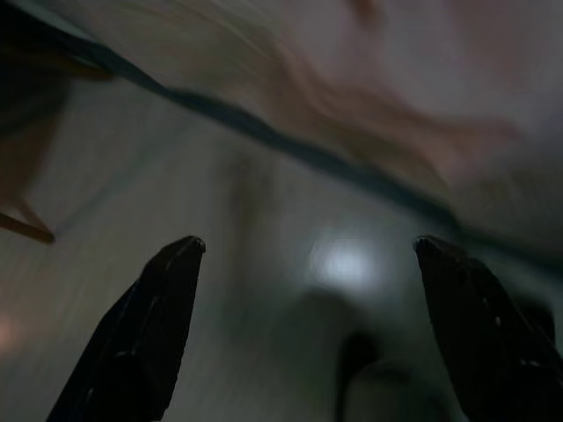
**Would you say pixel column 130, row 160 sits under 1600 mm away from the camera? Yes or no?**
Yes

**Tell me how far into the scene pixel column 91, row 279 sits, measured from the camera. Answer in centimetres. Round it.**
I'd estimate 73 cm.

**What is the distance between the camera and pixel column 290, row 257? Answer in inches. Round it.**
Roughly 26 in from the viewpoint.

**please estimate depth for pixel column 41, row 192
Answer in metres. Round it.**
I'd estimate 0.82 m.

